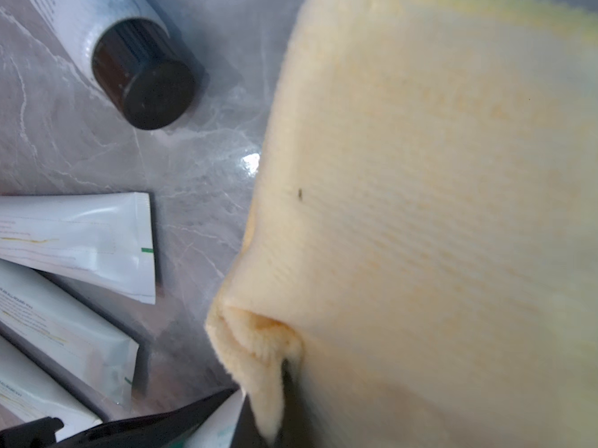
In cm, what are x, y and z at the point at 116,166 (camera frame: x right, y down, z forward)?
(-8.9, -2.6, 13.7)

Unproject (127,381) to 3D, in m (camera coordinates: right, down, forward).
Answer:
(-0.097, 0.082, 0.162)

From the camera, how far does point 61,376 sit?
20.8 cm

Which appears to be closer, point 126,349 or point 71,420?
point 126,349

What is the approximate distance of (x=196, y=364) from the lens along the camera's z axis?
14.7cm

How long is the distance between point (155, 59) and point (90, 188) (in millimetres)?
96

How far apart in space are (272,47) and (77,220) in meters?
0.118

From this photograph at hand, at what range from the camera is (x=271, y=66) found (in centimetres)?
9.9

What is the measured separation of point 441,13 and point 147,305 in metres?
0.162

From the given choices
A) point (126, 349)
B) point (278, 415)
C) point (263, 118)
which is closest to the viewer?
point (278, 415)

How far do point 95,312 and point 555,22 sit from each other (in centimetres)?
22.5

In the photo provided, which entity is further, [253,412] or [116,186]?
[116,186]

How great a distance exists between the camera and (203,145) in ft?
0.381

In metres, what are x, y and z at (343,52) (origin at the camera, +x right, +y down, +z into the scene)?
(0.010, -0.039, 0.073)

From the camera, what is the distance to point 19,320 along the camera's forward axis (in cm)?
17.0

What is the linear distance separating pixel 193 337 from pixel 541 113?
147mm

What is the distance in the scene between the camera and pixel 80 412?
19.3cm

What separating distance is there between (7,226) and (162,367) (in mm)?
108

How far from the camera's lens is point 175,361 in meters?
0.153

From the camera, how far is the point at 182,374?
153 mm

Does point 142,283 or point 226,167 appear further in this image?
point 142,283

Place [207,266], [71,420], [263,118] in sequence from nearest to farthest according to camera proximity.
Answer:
1. [263,118]
2. [207,266]
3. [71,420]

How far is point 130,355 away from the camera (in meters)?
0.157
